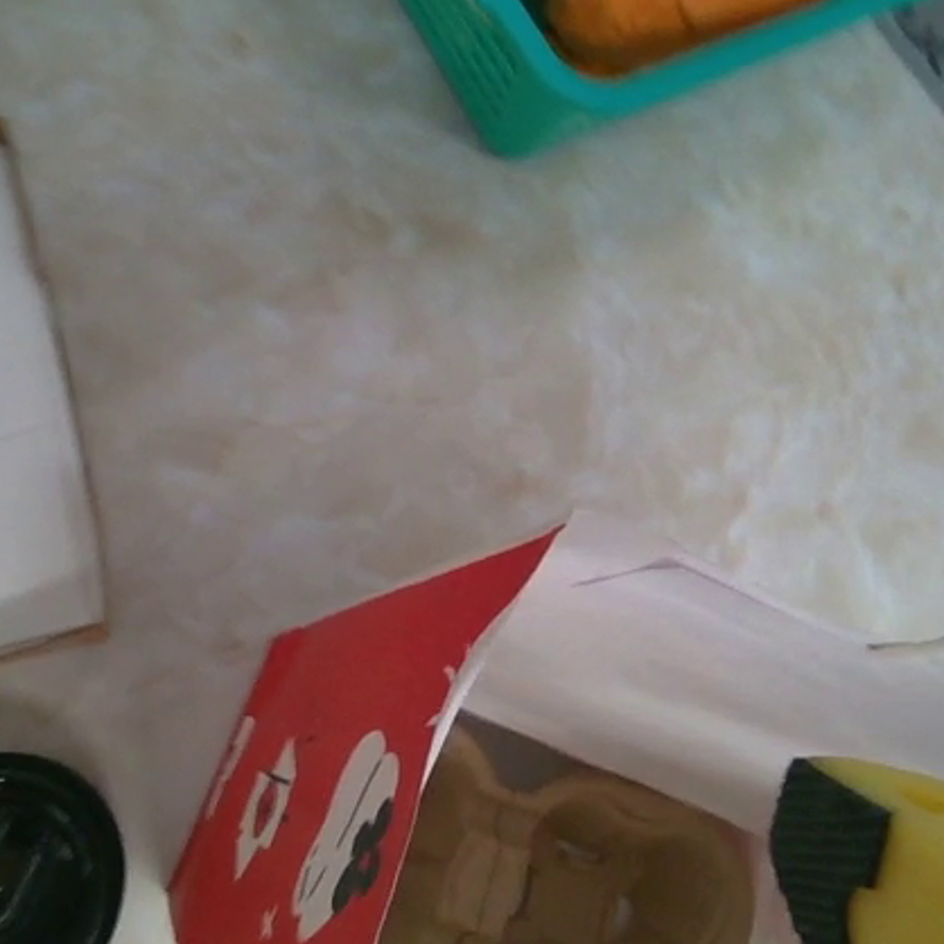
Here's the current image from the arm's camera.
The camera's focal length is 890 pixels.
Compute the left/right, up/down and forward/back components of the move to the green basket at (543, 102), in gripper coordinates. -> right 8.3 centimetres, up 4.7 centimetres and forward 34.5 centimetres
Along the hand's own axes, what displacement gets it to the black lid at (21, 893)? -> left 11.9 centimetres, down 20.5 centimetres and forward 14.9 centimetres
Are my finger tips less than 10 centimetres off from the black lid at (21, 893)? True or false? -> false
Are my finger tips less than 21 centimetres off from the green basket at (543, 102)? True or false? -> false
